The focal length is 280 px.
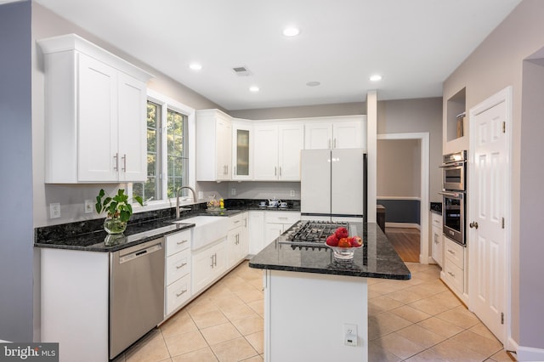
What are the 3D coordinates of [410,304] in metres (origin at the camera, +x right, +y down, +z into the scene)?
(1.53, 1.36, 3.08)

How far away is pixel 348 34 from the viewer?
2537mm

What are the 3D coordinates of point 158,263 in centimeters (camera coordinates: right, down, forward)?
(-99, 72, 246)

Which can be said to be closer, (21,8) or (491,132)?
(21,8)

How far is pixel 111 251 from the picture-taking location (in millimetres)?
1964

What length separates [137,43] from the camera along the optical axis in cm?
269

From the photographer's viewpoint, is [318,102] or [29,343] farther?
[318,102]

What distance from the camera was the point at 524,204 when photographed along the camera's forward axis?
6.81ft

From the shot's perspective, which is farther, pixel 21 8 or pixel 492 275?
pixel 492 275

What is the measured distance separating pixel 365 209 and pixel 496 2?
2678 millimetres

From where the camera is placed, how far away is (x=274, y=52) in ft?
9.48

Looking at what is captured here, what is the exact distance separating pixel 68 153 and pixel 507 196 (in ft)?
11.1

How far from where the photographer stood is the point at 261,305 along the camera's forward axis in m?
3.06

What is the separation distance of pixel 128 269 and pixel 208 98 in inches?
124

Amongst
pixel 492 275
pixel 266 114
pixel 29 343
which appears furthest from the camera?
pixel 266 114

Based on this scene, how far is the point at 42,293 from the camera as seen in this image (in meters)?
2.07

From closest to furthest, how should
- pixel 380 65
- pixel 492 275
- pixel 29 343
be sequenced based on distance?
1. pixel 29 343
2. pixel 492 275
3. pixel 380 65

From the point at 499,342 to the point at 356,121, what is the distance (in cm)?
316

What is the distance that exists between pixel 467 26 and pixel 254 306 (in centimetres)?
333

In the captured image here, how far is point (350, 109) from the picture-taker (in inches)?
189

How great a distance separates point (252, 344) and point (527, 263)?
2.20 m

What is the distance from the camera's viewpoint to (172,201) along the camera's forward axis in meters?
3.67

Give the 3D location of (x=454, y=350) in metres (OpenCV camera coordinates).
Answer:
(1.47, 1.36, 2.26)
